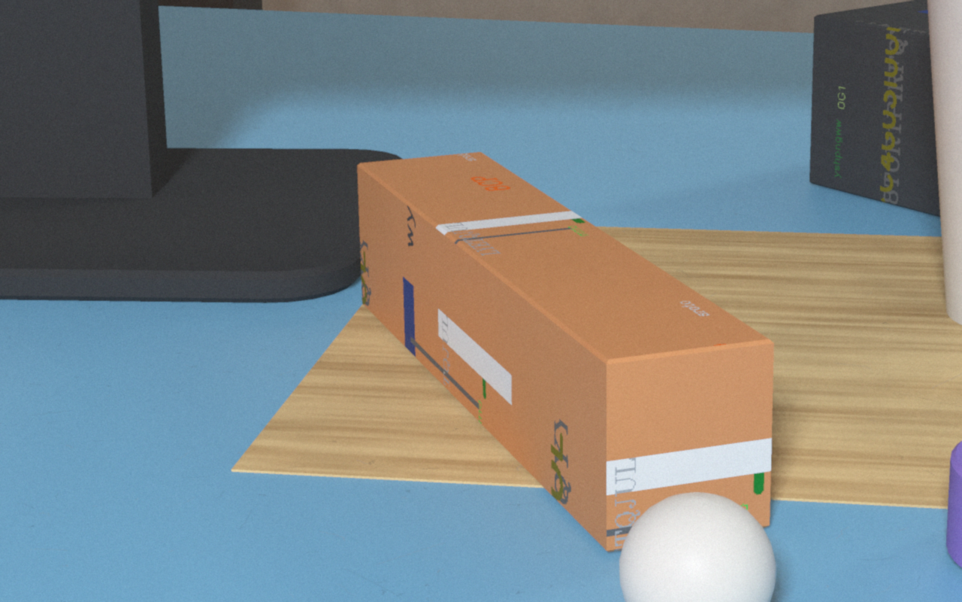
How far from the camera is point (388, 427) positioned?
1.763 ft

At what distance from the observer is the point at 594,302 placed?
0.49 meters

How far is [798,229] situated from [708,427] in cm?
26.8

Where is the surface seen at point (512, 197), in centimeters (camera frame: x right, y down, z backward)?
(0.9, -2.8, -58.2)

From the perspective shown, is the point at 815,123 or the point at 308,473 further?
the point at 815,123

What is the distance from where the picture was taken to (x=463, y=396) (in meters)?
0.55

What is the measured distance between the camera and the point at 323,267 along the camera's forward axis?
64.7 cm

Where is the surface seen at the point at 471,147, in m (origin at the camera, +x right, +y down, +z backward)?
(-0.004, -0.061, -0.844)

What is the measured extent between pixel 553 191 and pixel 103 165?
0.16m

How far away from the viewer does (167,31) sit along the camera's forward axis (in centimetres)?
111.7

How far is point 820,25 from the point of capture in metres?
0.75

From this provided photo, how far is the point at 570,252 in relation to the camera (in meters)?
0.53

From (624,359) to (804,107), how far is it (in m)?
0.48

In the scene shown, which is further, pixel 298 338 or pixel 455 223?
pixel 298 338

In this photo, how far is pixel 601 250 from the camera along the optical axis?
528 mm

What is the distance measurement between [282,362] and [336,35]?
53.0 cm

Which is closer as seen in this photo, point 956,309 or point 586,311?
point 586,311

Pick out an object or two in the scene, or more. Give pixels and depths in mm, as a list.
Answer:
- box [566,342]: 469 mm
